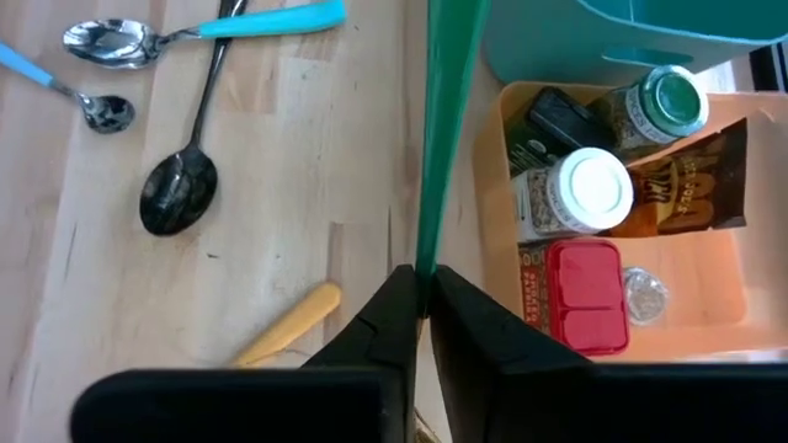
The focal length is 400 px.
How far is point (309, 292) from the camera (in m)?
0.280
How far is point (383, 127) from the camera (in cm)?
31.4
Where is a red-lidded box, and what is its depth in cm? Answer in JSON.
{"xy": [570, 268], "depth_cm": 22.8}
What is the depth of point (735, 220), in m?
0.211
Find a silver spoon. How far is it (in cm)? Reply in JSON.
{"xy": [118, 43], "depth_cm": 27.7}
